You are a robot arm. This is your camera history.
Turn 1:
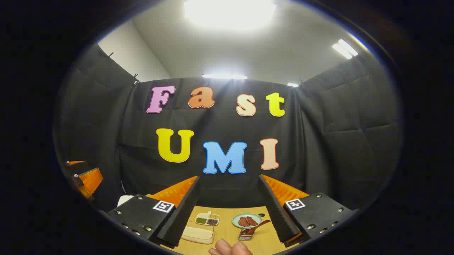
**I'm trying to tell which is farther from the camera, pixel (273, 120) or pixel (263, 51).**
pixel (263, 51)

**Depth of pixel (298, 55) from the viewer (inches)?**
approximately 57.4 inches

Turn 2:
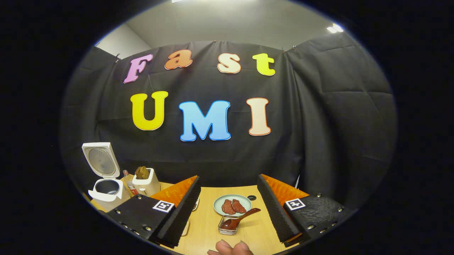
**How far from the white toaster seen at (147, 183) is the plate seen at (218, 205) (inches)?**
approximately 15.5 inches

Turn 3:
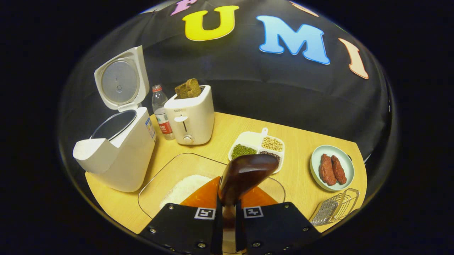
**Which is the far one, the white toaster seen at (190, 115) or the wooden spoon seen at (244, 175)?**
the white toaster

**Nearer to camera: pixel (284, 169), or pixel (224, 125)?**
pixel (284, 169)

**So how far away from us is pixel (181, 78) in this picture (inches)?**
approximately 21.5 inches

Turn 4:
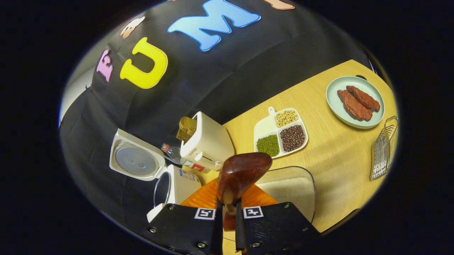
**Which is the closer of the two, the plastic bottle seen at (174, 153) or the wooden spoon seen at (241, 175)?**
the wooden spoon

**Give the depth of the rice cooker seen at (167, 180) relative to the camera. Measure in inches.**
approximately 11.4 inches

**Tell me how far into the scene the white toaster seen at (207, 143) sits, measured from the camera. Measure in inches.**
approximately 12.4 inches

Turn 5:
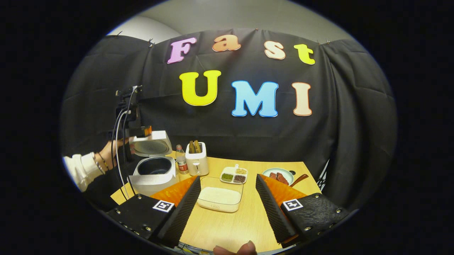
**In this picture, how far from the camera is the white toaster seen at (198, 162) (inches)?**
approximately 23.3 inches

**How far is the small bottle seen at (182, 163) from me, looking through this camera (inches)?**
approximately 23.7 inches

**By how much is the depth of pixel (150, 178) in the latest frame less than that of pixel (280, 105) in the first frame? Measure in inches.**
26.1 inches

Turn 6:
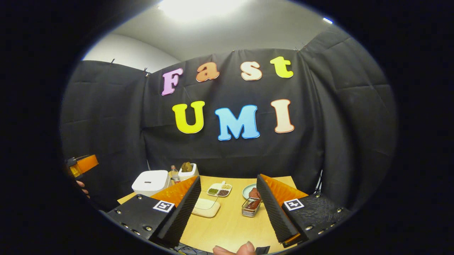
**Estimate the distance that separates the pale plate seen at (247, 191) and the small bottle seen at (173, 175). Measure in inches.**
approximately 20.8 inches

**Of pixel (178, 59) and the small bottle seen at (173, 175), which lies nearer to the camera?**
the small bottle seen at (173, 175)

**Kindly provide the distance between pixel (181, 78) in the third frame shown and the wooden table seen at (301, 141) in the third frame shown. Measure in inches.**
approximately 27.0 inches

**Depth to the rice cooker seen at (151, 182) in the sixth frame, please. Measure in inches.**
approximately 19.7 inches

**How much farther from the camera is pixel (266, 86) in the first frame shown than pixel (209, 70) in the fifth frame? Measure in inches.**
12.7 inches

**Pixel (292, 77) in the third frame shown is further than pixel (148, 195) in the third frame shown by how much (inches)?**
approximately 7.7 inches

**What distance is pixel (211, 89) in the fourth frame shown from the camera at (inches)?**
approximately 19.5 inches

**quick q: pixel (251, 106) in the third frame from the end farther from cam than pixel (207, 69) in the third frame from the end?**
yes

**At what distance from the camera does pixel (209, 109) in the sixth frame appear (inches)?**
approximately 37.1 inches

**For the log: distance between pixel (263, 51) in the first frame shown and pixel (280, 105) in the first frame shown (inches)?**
approximately 62.5 inches

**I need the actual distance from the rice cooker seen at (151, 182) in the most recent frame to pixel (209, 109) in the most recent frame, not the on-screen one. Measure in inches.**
approximately 30.8 inches

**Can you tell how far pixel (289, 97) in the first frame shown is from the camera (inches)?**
approximately 41.1 inches

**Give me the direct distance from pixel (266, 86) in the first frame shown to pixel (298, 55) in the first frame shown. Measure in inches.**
approximately 64.3 inches

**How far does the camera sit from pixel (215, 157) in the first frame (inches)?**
approximately 34.4 inches

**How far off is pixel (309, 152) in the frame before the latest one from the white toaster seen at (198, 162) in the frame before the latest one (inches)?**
approximately 35.7 inches

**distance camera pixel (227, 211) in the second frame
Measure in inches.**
approximately 16.3 inches

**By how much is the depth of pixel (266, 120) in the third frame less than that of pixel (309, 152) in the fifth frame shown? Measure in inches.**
9.3 inches

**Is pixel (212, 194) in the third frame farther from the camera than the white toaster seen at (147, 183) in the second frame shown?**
no

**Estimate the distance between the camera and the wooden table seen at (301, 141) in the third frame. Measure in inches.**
approximately 14.0 inches

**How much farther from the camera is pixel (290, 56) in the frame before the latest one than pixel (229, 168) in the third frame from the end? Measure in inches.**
22.0 inches

